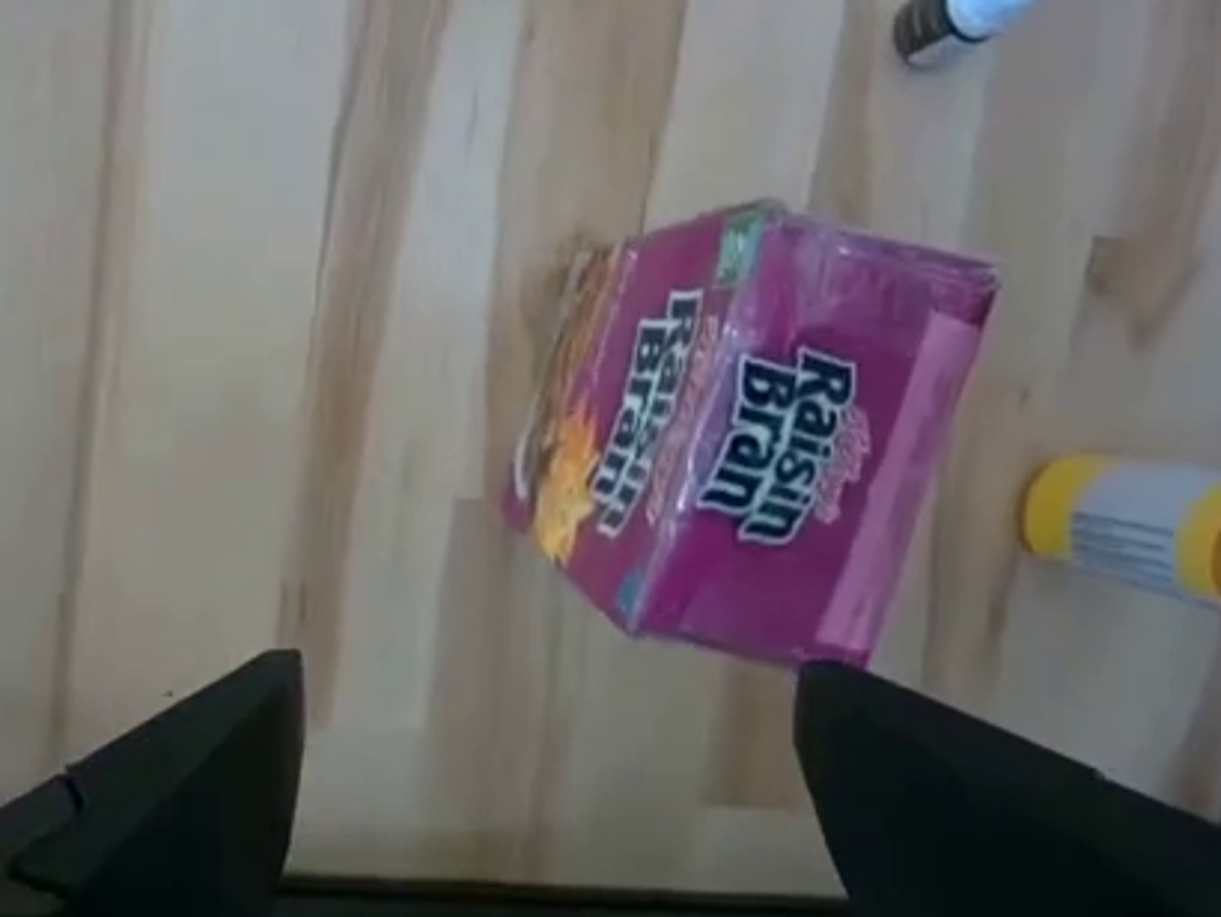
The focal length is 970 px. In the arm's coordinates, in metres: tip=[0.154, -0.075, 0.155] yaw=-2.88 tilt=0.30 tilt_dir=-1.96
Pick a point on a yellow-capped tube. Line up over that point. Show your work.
Yellow-capped tube: at (1219, 543)
Spot straight below the gripper: (399, 534)
Error right in the image: about 0.189 m
Error up in the image: about 0.001 m
Image right, in the arm's axes = (cos(yaw), sin(yaw)) = (cos(-2.88), sin(-2.88)) = (-0.966, -0.259)
Image up, in the arm's axes = (-sin(yaw), cos(yaw)) = (0.259, -0.966)
Move = error right * image right + error up * image up = 0.189 * (-0.966, -0.259) + 0.001 * (0.259, -0.966) = (-0.182, -0.050) m
New position = tip + move = (0.154, -0.075) + (-0.182, -0.050) = (-0.028, -0.125) m
Distance to move = sqrt((-0.182)^2 + (-0.050)^2) = 0.189 m
Lined up to begin with (within 0.02 m)? 0.189 >= 0.02, so no
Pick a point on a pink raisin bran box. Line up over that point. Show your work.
Pink raisin bran box: at (757, 430)
Spot straight below the gripper: (399, 534)
Error right in the image: about 0.041 m
Error up in the image: about 0.029 m
Image right, in the arm's axes = (cos(yaw), sin(yaw)) = (cos(-2.88), sin(-2.88)) = (-0.966, -0.259)
Image up, in the arm's axes = (-sin(yaw), cos(yaw)) = (0.259, -0.966)
Move = error right * image right + error up * image up = 0.041 * (-0.966, -0.259) + 0.029 * (0.259, -0.966) = (-0.032, -0.039) m
New position = tip + move = (0.154, -0.075) + (-0.032, -0.039) = (0.122, -0.114) m
Distance to move = sqrt((-0.032)^2 + (-0.039)^2) = 0.050 m
Lined up to begin with (within 0.02 m)? 0.050 >= 0.02, so no
